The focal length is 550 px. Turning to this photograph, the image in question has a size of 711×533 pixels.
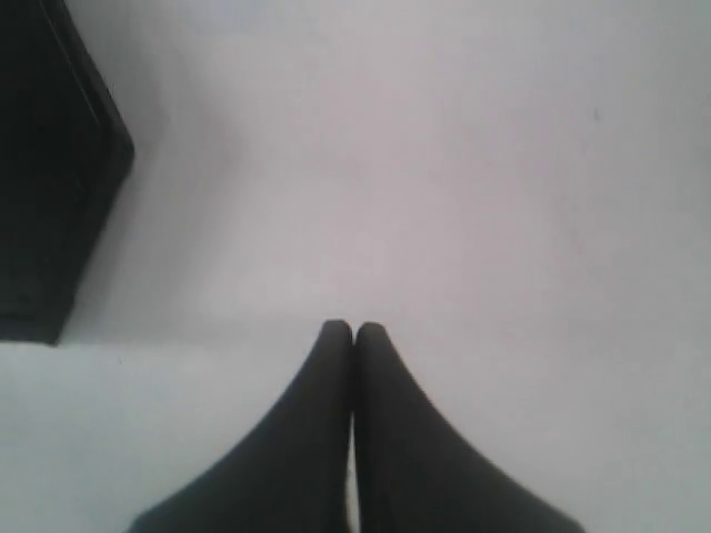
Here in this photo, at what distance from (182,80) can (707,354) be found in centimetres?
30.0

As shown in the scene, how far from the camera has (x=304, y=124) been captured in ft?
0.97

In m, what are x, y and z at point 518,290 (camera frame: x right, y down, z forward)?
(0.081, 0.024, 0.271)

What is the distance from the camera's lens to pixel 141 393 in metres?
0.26

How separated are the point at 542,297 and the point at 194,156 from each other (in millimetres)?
193

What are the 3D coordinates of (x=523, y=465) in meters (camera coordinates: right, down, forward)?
(0.077, 0.102, 0.250)

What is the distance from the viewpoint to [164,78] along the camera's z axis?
0.30 metres

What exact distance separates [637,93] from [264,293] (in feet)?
0.73

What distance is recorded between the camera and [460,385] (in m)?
0.26

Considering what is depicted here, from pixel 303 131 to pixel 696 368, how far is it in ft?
0.74

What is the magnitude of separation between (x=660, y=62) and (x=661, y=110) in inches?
1.10

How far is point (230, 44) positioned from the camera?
307 mm

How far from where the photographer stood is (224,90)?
0.988 ft

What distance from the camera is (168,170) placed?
0.957ft

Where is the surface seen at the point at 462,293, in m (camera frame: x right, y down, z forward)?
(0.054, 0.026, 0.271)

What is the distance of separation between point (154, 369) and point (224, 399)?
3.8 cm

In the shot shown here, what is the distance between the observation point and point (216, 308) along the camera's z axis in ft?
0.90

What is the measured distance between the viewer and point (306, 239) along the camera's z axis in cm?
28.1
